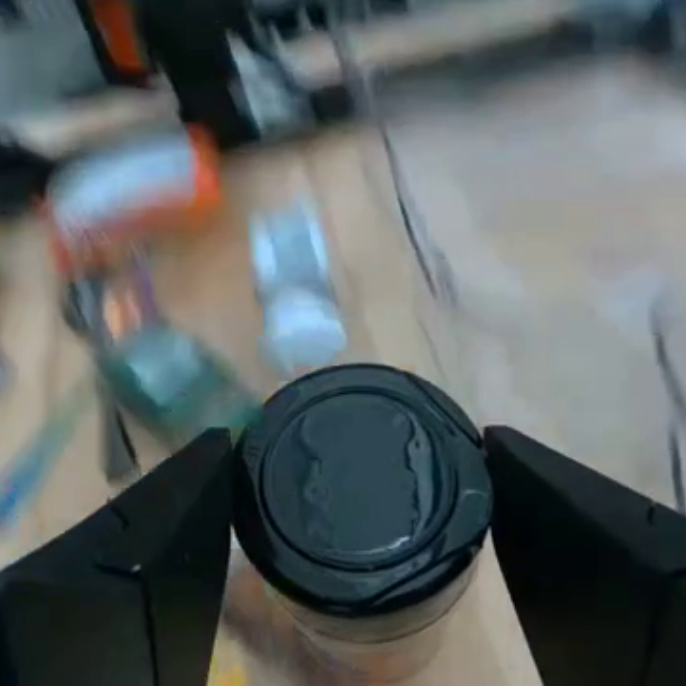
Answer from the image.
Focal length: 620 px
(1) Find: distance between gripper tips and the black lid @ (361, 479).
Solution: 0.009 metres.
